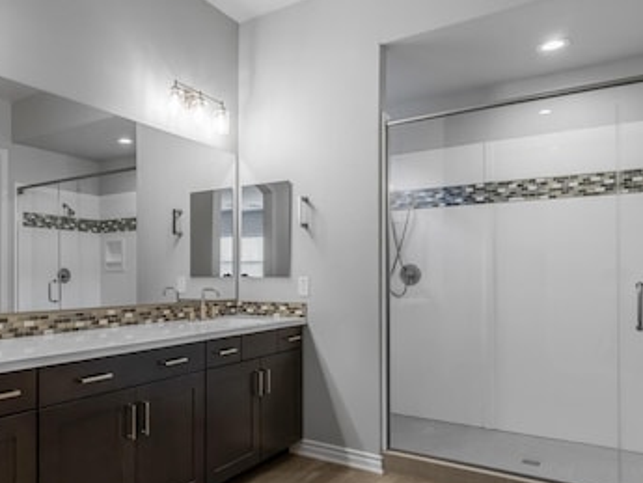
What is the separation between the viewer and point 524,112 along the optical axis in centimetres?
345

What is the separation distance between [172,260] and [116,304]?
537 mm

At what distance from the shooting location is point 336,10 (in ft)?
11.3

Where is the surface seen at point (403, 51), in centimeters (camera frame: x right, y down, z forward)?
(49, -119, 344)

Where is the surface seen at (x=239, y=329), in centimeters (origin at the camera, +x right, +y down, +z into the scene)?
(-45, 48, 269)

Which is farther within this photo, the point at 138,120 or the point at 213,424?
the point at 138,120

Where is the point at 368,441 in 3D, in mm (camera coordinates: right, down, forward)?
(269, 1231, 3113)

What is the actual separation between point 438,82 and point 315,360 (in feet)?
7.43

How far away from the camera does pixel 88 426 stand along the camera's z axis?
1788 millimetres

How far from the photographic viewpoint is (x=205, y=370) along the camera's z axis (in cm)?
243

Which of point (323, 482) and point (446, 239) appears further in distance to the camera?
point (446, 239)

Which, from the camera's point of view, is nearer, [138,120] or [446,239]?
[138,120]

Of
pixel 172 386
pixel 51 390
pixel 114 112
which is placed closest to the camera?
pixel 51 390

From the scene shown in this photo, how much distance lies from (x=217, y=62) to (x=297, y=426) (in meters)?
2.52

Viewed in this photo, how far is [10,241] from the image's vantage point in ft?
7.29

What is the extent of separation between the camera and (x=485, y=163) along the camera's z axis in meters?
3.64

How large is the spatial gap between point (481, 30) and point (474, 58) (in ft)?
1.38

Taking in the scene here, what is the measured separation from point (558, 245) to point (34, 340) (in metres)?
3.08

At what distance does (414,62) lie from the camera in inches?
143

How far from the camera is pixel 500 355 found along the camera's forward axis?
359 centimetres

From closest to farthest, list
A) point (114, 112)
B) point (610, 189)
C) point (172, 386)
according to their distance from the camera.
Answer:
point (172, 386) < point (114, 112) < point (610, 189)

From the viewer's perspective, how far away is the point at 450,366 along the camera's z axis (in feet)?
11.6

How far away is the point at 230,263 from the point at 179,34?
1.53 meters
